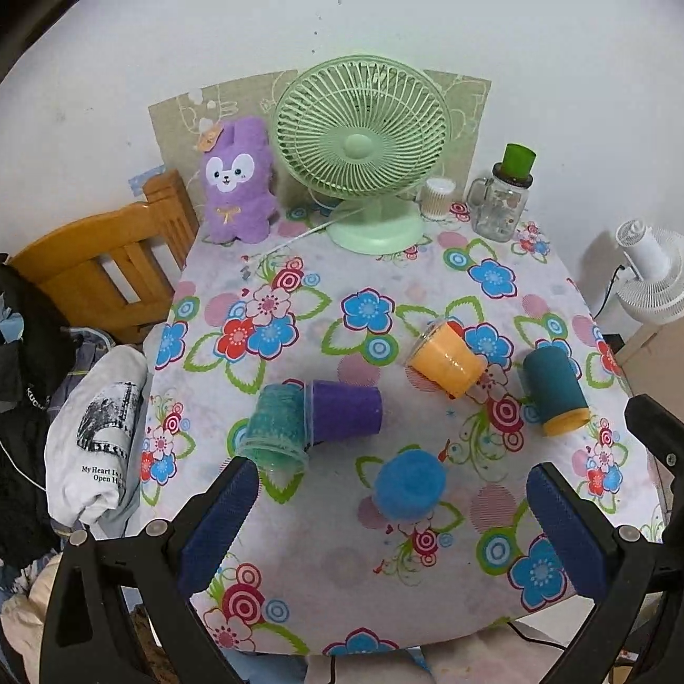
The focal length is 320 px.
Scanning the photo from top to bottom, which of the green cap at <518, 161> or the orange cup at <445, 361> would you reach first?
The green cap

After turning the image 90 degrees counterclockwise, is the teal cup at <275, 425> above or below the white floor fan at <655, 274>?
Below

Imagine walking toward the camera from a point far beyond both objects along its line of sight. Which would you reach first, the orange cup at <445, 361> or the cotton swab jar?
The cotton swab jar

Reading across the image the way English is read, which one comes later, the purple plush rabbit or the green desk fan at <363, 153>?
The green desk fan

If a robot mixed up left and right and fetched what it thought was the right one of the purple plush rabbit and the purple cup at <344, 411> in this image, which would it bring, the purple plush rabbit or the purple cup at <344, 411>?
The purple plush rabbit

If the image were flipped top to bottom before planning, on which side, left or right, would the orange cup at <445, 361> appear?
Right

